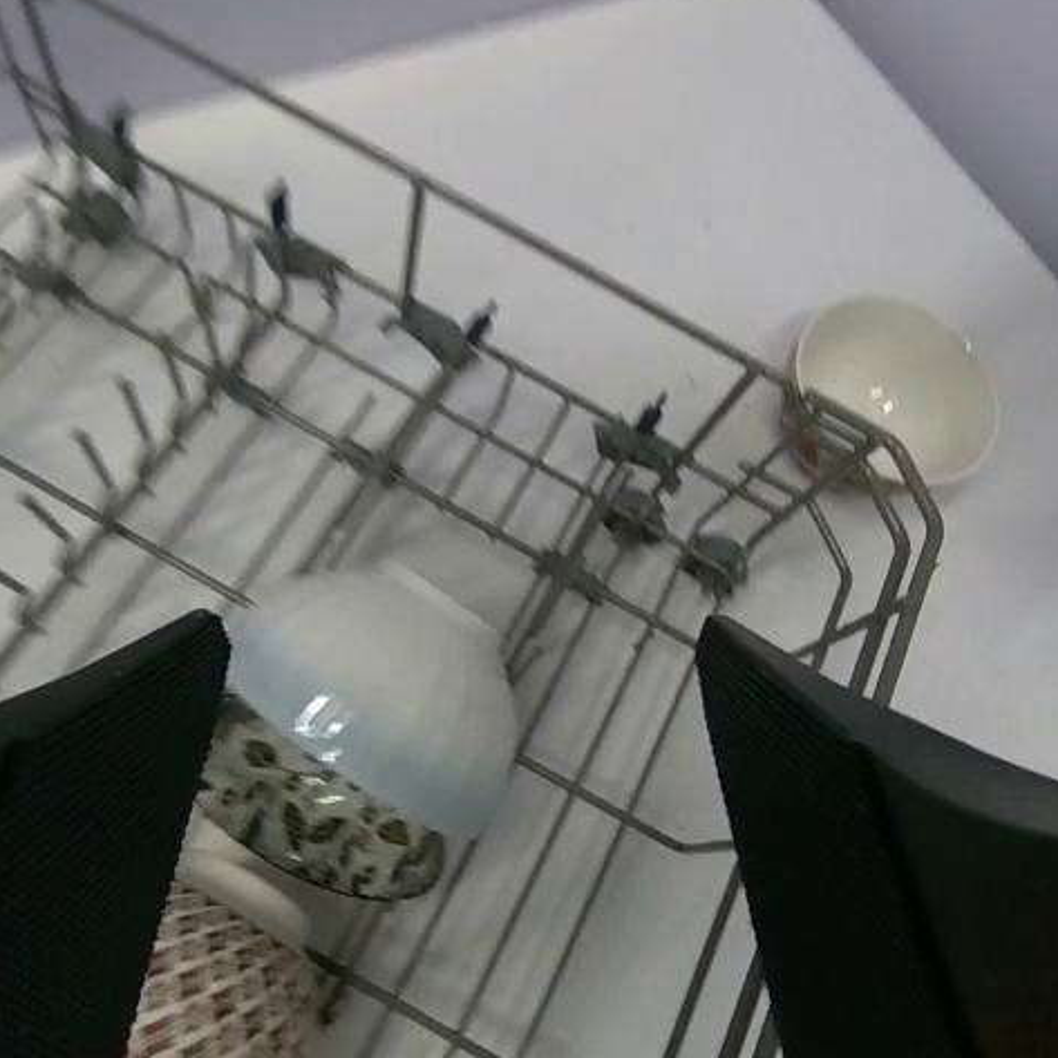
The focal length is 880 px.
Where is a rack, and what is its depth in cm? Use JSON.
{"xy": [285, 408], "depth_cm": 43.8}
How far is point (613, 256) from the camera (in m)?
0.535
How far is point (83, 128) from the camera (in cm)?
41.2
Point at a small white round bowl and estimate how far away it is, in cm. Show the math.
Location: (877, 354)
Edges: (819, 315), (992, 446)
Apparent span = √((992 − 819)² + (446 − 315)²) = 217 px
Physical span ≈ 11.4 cm
Distance from the camera = focal length × physical span / apparent span = 880 × 11.4 / 217 = 46.2 cm
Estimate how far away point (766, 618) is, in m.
0.459
